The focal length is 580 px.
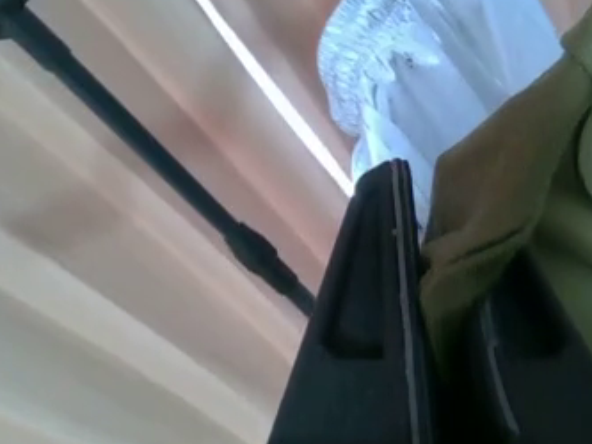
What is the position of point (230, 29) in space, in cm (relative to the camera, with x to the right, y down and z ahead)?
(-7.7, -23.0, 69.7)

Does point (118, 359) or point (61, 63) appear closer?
point (61, 63)

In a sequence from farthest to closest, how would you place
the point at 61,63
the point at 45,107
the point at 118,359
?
1. the point at 118,359
2. the point at 45,107
3. the point at 61,63

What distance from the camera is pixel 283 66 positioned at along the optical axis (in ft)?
2.428

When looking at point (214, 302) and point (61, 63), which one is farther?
point (214, 302)

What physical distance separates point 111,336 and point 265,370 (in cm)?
27.7

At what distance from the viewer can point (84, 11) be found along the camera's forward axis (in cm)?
63.3

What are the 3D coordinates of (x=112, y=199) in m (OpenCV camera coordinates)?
(-0.229, -0.030, 0.772)

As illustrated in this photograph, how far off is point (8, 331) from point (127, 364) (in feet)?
0.583

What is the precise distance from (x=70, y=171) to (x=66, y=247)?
113mm

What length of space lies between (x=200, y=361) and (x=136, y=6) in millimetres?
570

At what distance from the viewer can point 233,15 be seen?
0.689 m

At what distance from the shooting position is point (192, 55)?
70.3cm

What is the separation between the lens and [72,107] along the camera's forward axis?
0.691 metres

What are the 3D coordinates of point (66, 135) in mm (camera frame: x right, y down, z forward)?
(-263, -101, 709)

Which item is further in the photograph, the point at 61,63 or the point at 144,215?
the point at 144,215

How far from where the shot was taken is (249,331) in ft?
3.200

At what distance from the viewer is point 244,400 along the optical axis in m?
1.075

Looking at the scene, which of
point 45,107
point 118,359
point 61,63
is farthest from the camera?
point 118,359

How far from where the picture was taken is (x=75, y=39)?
653mm

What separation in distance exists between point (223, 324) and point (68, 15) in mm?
507

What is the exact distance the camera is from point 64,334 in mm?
870

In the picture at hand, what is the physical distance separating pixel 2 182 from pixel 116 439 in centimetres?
51.6
